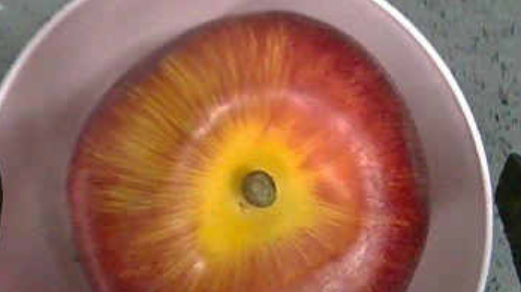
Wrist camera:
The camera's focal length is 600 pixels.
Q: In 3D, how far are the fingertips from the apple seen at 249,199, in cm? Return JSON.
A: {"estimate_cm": 1.1}
